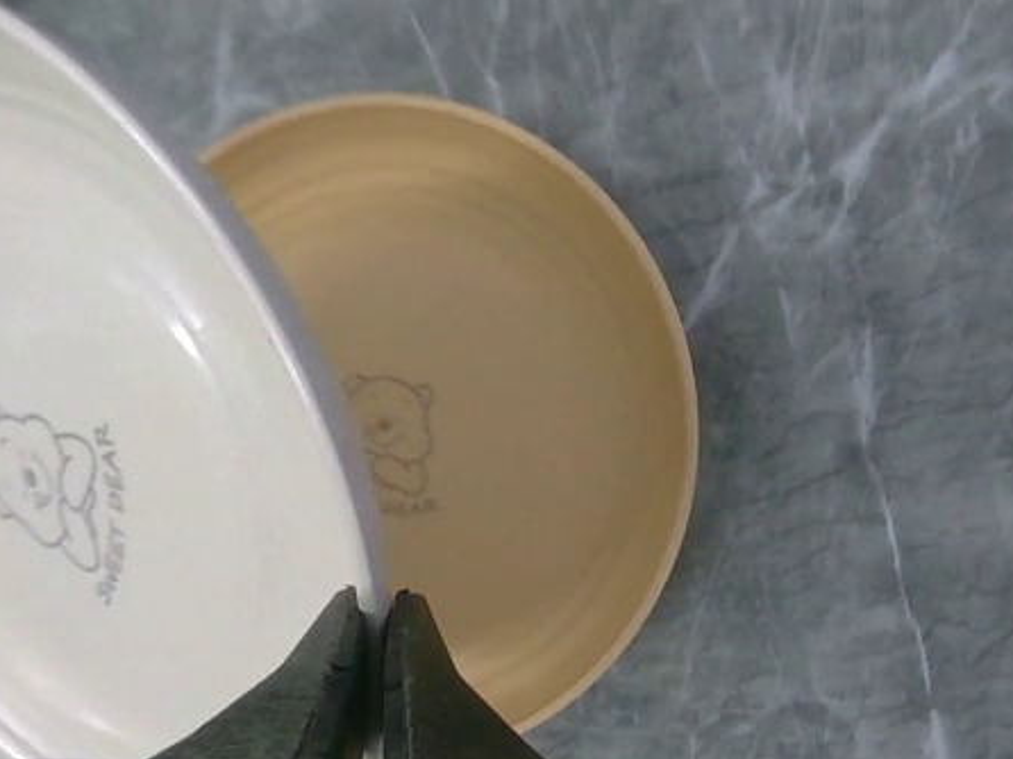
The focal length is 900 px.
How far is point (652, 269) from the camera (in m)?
0.236
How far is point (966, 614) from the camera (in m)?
0.246
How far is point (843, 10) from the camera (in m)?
0.242
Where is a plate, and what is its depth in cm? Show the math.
Position in the image: (491, 310)
Edge pixels: (379, 97), (623, 647)
Size in the image = sqrt((623 - 379)**2 + (647 - 97)**2) = 602 px
Real size ~ 17.1 cm
Depth = focal length * real size / size in the image = 900 * 17.1 / 602 = 25.6 cm
